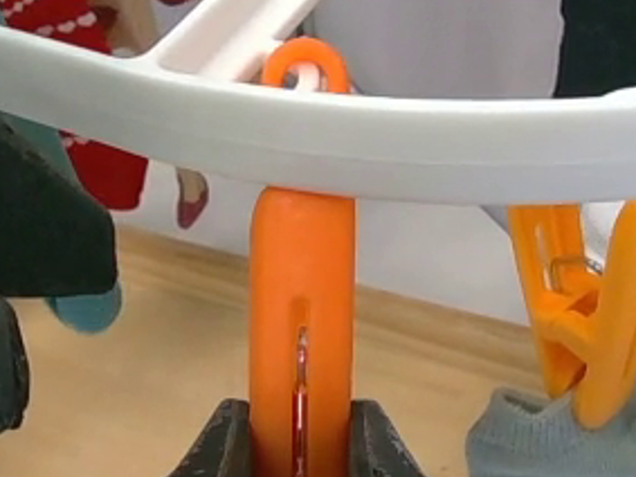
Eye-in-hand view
(1) distance from camera to the spot at pixel (371, 372)? I need it in cm. A rough figure will do. Digits only.
Solution: 61
(2) For the spot at pixel (302, 172) and the spot at pixel (32, 444), whose distance to the camera is larger?
Solution: spot at pixel (32, 444)
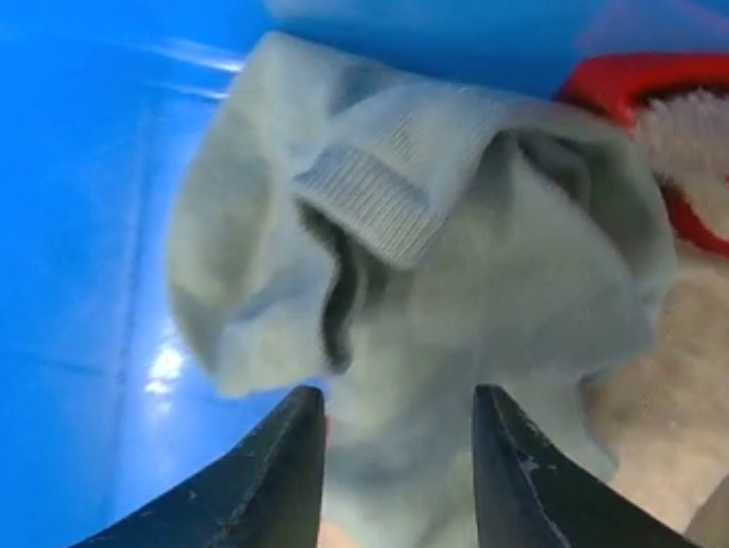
(3) distance from camera to the spot at pixel (357, 156)? I need it in cm. A rough figure will do. Digits only.
Solution: 15
(4) For the spot at pixel (533, 175) and the spot at pixel (510, 459), whose distance to the camera is larger?
Solution: spot at pixel (533, 175)
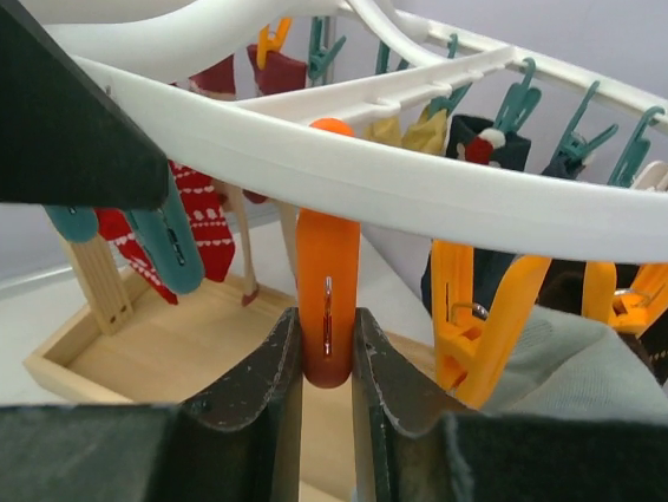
(5) distance from camera to the spot at pixel (46, 386)? I need it in cm. A rough figure will do. Digits only.
Solution: 55
(6) For the spot at pixel (28, 366) and the spot at pixel (100, 164), whose distance to the camera is larger?
Solution: spot at pixel (28, 366)
